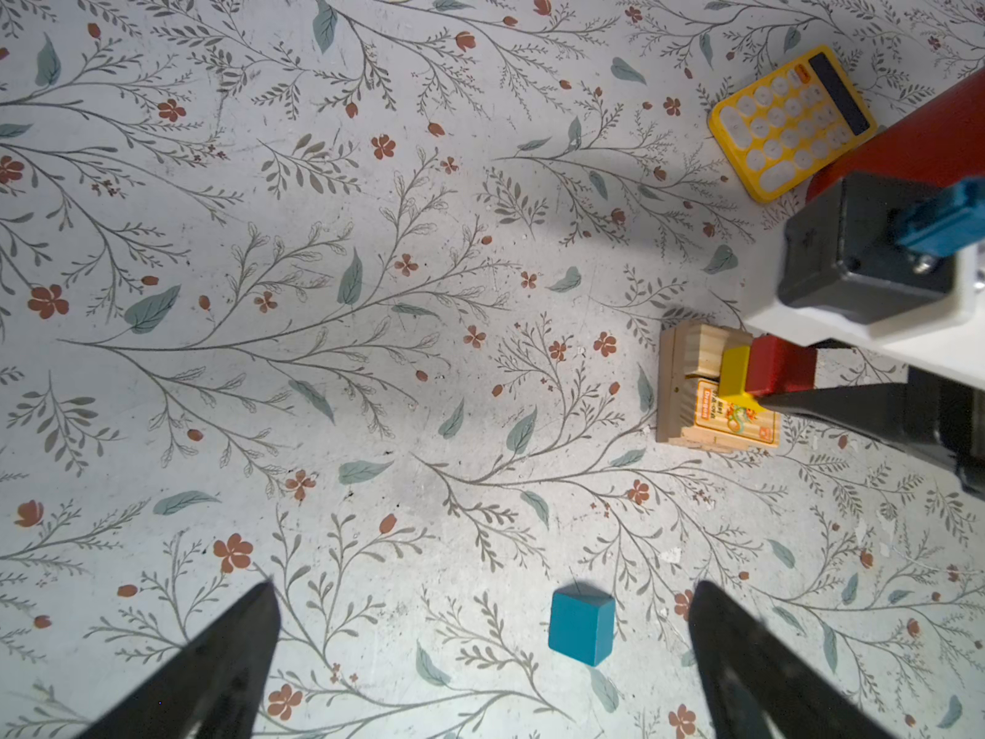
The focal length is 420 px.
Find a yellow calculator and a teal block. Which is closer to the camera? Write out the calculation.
Yellow calculator: pixel (796, 119), depth ≈ 34.3 cm
Teal block: pixel (583, 614), depth ≈ 24.5 cm
Comparison: 24.5 < 34.3
Closer: teal block
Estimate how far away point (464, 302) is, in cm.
27.6
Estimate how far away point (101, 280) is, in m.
0.234
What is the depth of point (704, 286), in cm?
31.7
